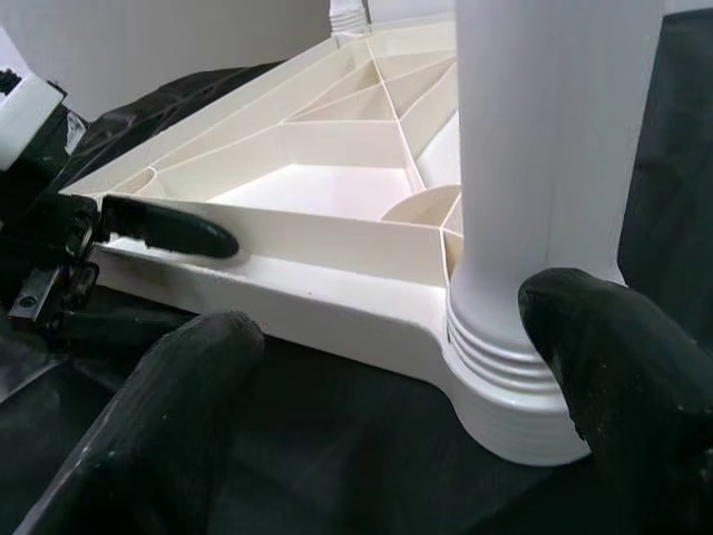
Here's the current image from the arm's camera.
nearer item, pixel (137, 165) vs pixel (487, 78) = pixel (487, 78)
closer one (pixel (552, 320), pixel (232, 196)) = pixel (552, 320)
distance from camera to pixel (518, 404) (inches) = 4
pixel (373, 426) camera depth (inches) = 6
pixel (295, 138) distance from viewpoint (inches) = 13
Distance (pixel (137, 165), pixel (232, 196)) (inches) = 3
